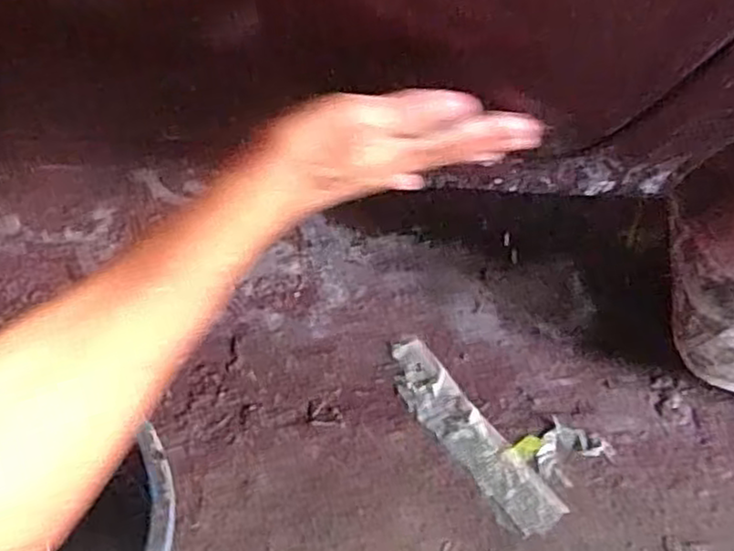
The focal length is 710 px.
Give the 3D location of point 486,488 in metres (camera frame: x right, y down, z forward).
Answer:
(0.118, 0.211, 0.695)

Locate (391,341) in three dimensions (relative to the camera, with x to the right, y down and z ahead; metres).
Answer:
(0.029, 0.076, 0.814)

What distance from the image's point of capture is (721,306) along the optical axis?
591 millimetres

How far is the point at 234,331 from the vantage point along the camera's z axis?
0.82m

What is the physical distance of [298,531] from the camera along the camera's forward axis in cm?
67.2

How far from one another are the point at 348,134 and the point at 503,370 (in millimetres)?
456

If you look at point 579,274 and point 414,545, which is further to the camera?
point 579,274

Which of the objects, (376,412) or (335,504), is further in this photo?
(376,412)

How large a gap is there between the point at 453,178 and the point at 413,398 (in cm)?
30.6

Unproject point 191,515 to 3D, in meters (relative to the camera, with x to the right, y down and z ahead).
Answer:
(-0.168, 0.231, 0.685)

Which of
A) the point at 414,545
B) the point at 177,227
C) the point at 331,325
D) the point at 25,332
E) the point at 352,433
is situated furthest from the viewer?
the point at 331,325

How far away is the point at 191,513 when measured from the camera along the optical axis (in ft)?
2.25

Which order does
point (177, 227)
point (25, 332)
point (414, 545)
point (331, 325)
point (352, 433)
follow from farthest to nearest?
point (331, 325)
point (352, 433)
point (414, 545)
point (177, 227)
point (25, 332)

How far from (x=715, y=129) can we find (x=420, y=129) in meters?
0.19

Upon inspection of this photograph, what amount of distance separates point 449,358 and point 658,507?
26.1 centimetres

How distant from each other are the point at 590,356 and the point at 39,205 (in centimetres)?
71.9

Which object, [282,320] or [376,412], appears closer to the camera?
[376,412]

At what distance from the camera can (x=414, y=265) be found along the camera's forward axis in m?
0.87

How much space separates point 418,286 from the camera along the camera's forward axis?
856mm

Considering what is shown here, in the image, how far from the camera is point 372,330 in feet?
2.70

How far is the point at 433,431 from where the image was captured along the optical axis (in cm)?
73.8

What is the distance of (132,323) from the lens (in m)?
0.35

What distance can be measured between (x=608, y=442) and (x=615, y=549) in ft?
0.36
